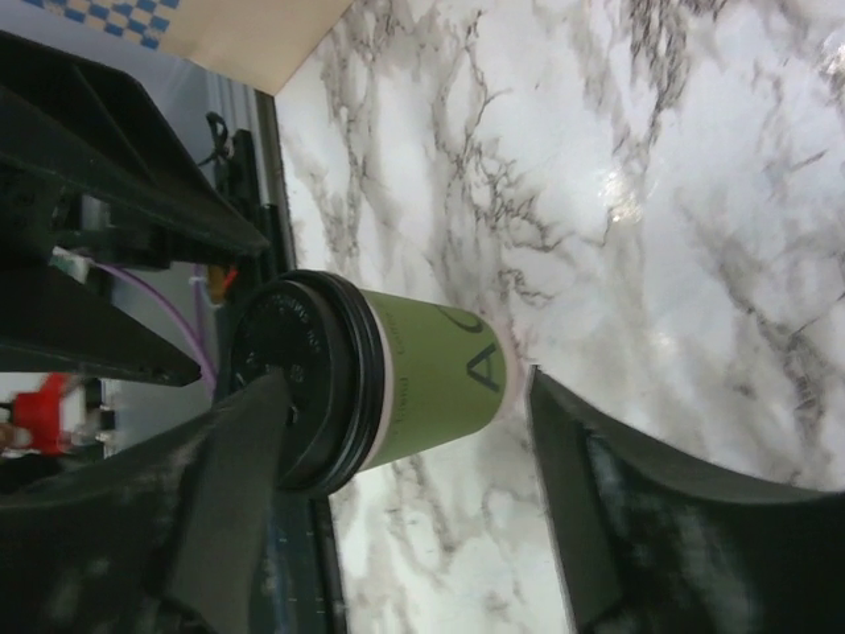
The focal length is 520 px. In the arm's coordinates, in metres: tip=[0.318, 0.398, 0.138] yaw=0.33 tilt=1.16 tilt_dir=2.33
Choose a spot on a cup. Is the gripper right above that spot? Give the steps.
Cup: pixel (394, 377)
Spot straight below the gripper: (598, 381)
Error right in the image ≈ -0.031 m
Error up in the image ≈ 0.003 m
Image right, in the arm's axes = (cos(yaw), sin(yaw)) = (cos(0.33), sin(0.33)) = (0.946, 0.324)
Image up, in the arm's axes = (-sin(yaw), cos(yaw)) = (-0.324, 0.946)
Move = error right · image right + error up · image up = -0.031 · (0.946, 0.324) + 0.003 · (-0.324, 0.946) = (-0.030, -0.007) m
Target = tip + move = (0.318, 0.398) + (-0.030, -0.007) = (0.288, 0.391) m
Distance to move = √((-0.030)² + (-0.007)²) = 0.031 m
Lined up (within 0.02 m)? 0.031 ≥ 0.02, so no
